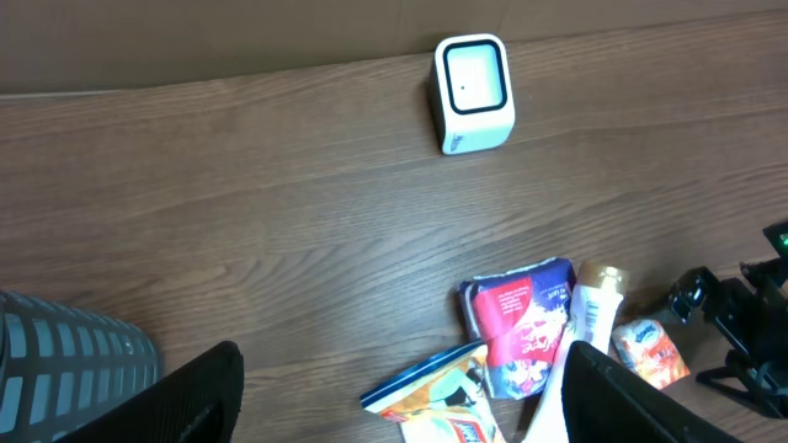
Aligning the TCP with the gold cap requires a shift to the right.
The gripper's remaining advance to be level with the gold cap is 27.1 cm.
